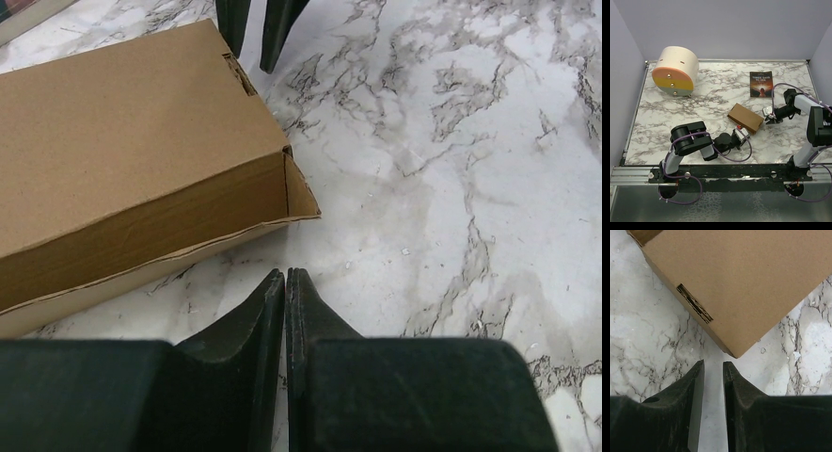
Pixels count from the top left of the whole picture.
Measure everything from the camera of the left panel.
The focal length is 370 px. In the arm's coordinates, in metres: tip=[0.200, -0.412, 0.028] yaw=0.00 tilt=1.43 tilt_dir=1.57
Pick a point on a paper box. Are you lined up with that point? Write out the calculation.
Paper box: pixel (122, 159)
Going straight down, the gripper lands at: (287, 292)
Offset right in the picture ≈ -0.059 m
Offset up in the picture ≈ 0.029 m
Picture right, in the arm's axes = (cos(yaw), sin(yaw)) = (cos(0.00), sin(0.00)) = (1.000, 0.000)
Picture up, in the arm's axes = (-sin(yaw), cos(yaw)) = (0.000, 1.000)
Move = offset right × picture right + offset up × picture up = -0.059 × (1.000, 0.000) + 0.029 × (0.000, 1.000) = (-0.059, 0.029) m
Target = tip + move = (0.200, -0.412) + (-0.059, 0.029) = (0.141, -0.383) m
Length of the move = √((-0.059)² + 0.029²) = 0.066 m
Lined up (within 0.02 m)? 0.066 ≥ 0.02, so no
